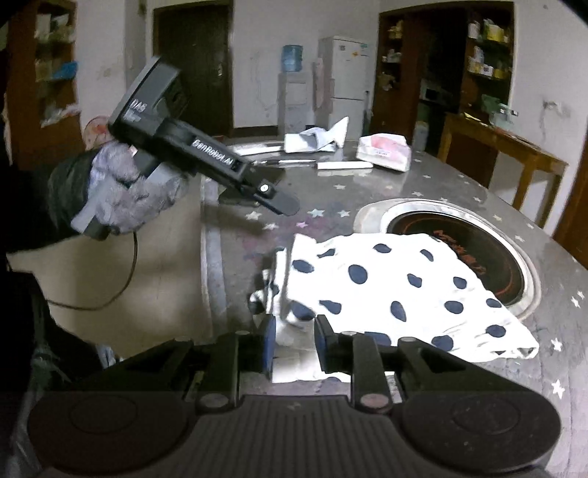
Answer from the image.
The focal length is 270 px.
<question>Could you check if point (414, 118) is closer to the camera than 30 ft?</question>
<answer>yes</answer>
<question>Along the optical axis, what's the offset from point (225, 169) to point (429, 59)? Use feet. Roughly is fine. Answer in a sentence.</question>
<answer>The distance from the camera to point (429, 59) exceeds that to point (225, 169) by 8 ft.</answer>
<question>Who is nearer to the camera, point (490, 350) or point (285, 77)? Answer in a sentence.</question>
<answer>Comparing point (490, 350) with point (285, 77), the nearer to the camera is point (490, 350).</answer>
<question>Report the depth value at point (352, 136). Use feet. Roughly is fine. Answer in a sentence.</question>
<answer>Point (352, 136) lies at roughly 11 ft from the camera.</answer>
